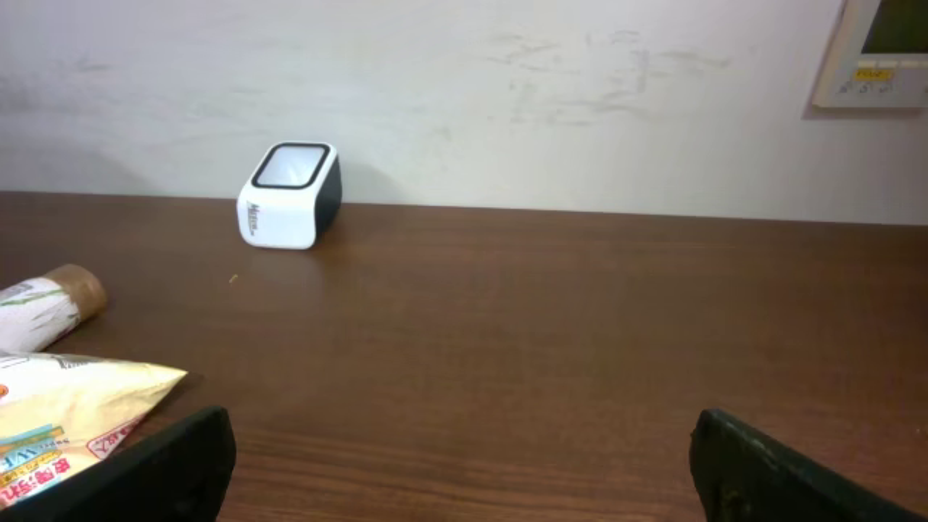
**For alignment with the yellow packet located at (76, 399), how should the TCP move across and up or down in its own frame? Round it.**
Go 22 centimeters left and 11 centimeters down.

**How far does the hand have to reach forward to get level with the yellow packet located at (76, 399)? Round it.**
13 centimeters forward.

